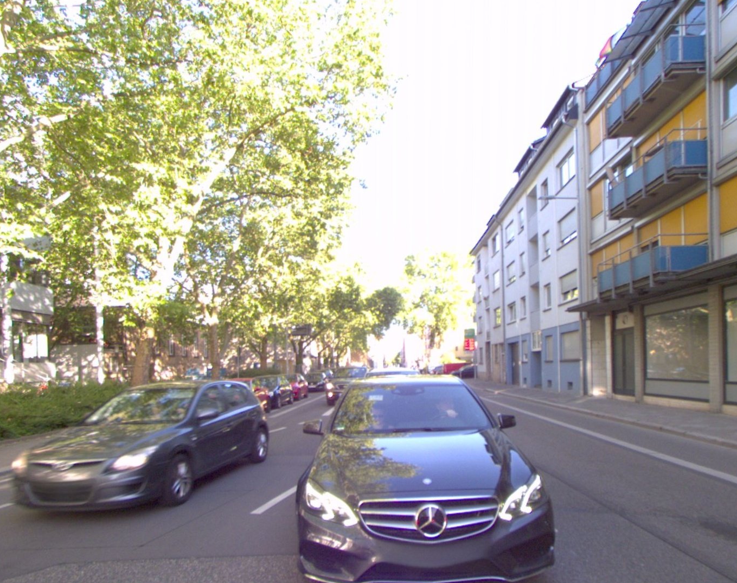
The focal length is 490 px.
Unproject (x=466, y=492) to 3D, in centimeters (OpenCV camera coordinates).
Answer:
(65, 131, 305)

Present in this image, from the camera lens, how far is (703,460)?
8.14 metres

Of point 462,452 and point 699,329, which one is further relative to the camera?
point 699,329

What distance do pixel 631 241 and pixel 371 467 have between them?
17.2 m

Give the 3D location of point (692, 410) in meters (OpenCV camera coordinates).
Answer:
(9.36, 3.42, 13.53)

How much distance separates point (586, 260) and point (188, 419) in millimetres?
18978

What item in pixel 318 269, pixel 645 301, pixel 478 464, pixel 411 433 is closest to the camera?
pixel 478 464

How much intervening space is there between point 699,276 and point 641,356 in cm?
525

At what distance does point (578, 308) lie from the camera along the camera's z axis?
19.8 metres

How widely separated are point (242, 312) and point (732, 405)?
24475 millimetres

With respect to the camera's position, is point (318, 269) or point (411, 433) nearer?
point (411, 433)

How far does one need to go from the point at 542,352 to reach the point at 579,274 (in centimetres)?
664

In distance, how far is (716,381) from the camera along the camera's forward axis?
41.1 feet

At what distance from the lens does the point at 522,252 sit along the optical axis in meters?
32.1

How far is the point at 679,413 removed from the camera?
44.6 feet

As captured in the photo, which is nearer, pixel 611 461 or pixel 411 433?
pixel 411 433

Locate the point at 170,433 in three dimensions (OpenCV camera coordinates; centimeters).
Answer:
(-249, 181, 609)

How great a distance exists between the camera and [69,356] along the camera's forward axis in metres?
41.3

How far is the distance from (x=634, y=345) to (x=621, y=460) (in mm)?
10199

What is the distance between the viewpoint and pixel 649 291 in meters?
14.4

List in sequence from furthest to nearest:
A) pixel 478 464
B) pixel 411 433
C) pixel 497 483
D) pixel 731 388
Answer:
pixel 731 388 > pixel 411 433 > pixel 478 464 > pixel 497 483

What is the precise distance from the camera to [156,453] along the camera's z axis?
5459 millimetres

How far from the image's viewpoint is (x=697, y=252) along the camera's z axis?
13.1m
